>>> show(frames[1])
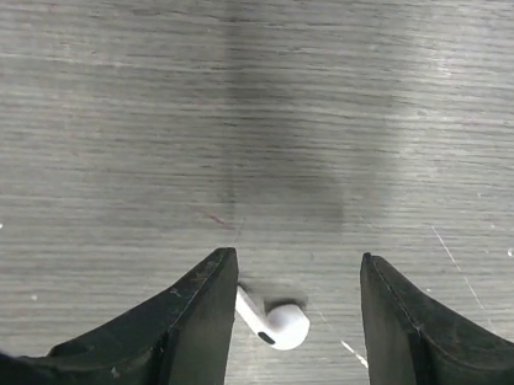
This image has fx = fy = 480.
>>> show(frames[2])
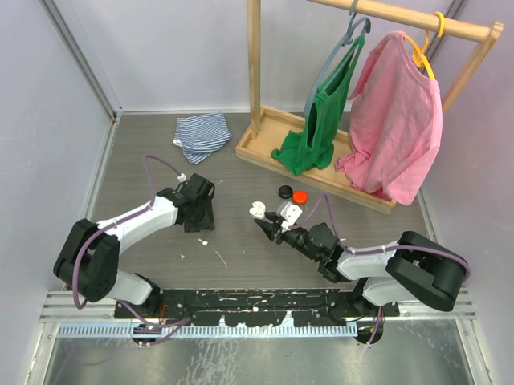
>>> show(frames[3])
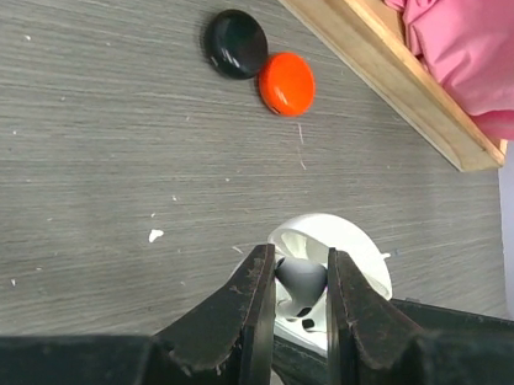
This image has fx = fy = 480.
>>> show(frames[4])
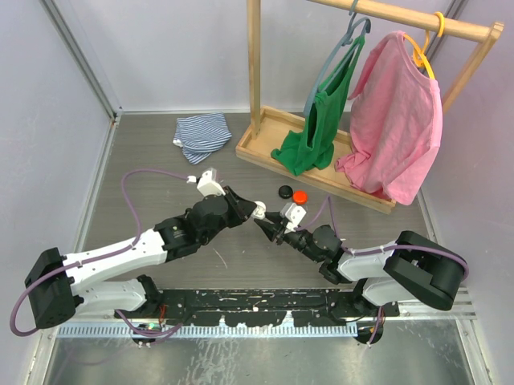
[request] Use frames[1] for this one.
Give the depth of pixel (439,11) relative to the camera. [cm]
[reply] 12.6 centimetres
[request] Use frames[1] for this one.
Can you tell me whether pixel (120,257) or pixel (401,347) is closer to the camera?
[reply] pixel (401,347)
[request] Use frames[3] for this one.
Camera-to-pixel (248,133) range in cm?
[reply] 36.4 centimetres
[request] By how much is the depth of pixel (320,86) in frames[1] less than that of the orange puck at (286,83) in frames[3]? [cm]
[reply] 23.0 centimetres
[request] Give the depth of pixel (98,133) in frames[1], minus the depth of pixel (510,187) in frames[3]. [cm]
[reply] -52.4 centimetres
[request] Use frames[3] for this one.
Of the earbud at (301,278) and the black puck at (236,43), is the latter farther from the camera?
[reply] yes
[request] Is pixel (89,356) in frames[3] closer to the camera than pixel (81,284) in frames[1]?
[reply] yes
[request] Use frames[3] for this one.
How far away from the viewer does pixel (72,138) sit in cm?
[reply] 28.4 centimetres
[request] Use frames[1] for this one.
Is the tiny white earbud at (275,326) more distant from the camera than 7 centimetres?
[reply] yes
